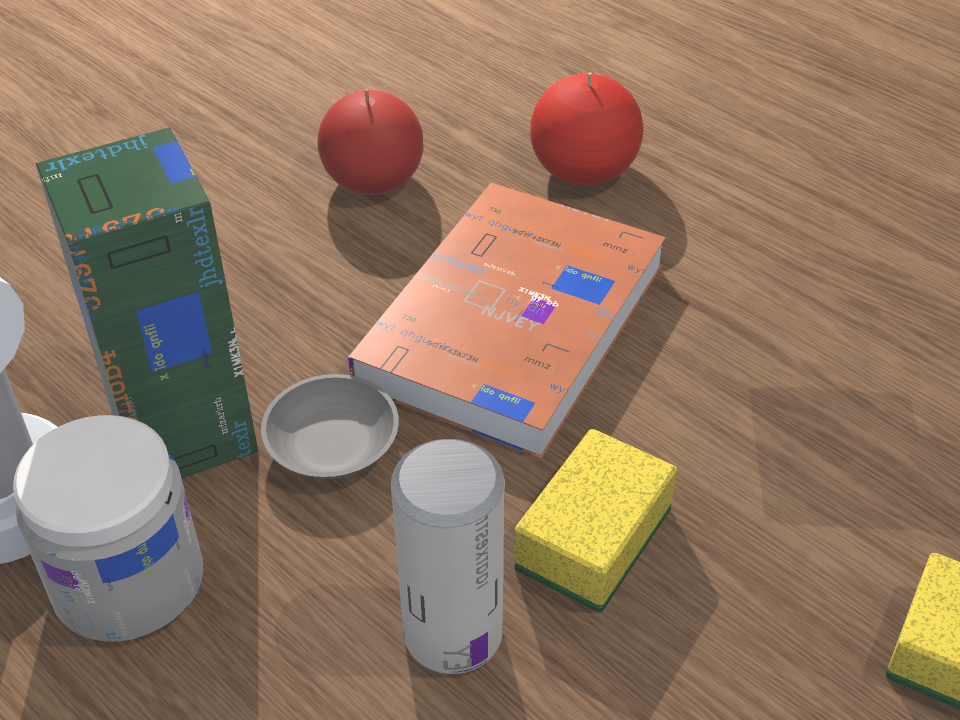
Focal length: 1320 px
The bowl seen at 329,426 or the can seen at 450,553: which one is nearer the camera?
Answer:
can
If I'm looking through this camera, how far away is the book seen at 510,317? Report lengths in mm. No need to be exact. Digits only.
Answer:
843
Say whether the point at 550,102 sits closer to the lens than the point at 603,500 does. (Y/N)
Answer:
N
Estimate the distance from the camera to the box seen at 153,294. Report lengths in mm. No need to be exact. Digits only.
Answer:
685
Using depth, how far is the box seen at 153,294 from the point at 603,500? Report lengths in mm. No need to be exact. Digits only.
Answer:
265
